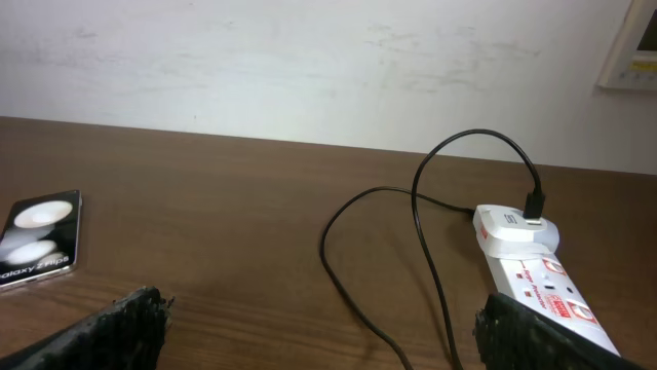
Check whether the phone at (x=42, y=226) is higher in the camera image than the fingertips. yes
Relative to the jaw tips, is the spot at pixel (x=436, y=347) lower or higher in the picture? lower
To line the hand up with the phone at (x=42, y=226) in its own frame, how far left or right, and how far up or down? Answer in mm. 329 left and 131 down
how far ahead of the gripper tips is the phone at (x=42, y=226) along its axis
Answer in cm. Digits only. 25.2
